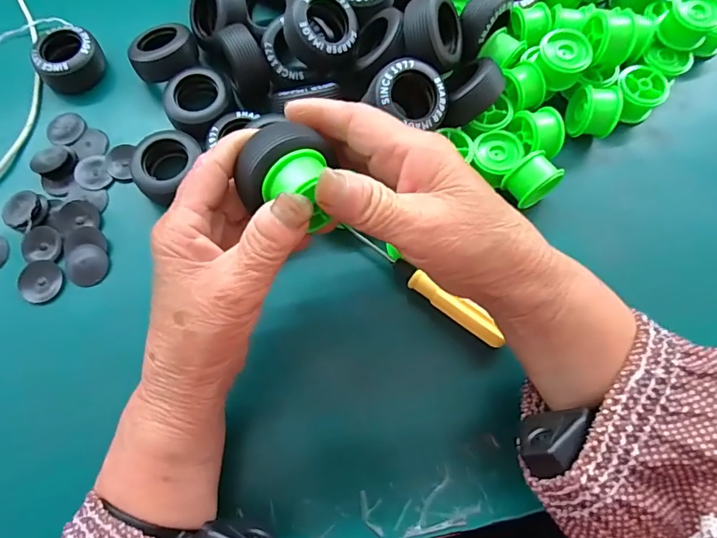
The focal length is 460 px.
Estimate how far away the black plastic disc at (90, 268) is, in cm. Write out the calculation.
Edge pixels: (64, 265), (110, 265)
Actual size ≈ 3.0 cm
Size in the image = 110 - 64 = 46 px
Distance = focal length × actual size / size in the image = 460 × 3.0 / 46 = 30.0 cm
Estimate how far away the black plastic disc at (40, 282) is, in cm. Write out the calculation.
Edge pixels: (17, 282), (64, 282)
Actual size ≈ 3.2 cm
Size in the image = 64 - 17 = 47 px
Distance = focal length × actual size / size in the image = 460 × 3.2 / 47 = 31.3 cm
